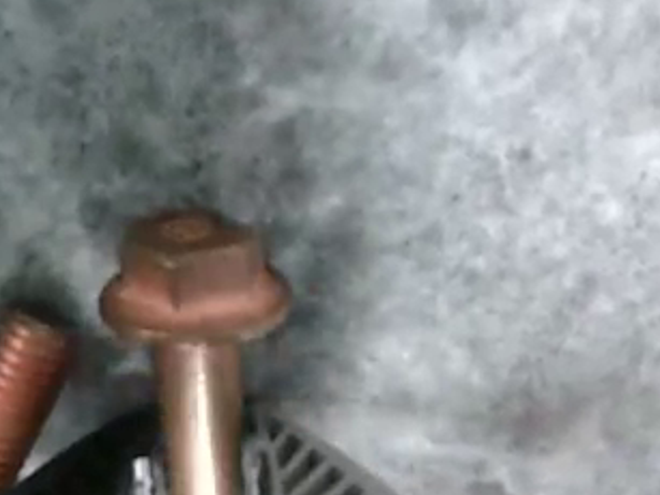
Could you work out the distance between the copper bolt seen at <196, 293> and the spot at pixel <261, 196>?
18 mm.
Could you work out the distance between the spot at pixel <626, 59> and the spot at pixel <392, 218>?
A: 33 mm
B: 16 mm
A
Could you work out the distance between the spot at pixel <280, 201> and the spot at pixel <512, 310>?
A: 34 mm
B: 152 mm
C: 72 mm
A
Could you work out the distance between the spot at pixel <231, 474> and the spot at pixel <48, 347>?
26 mm.
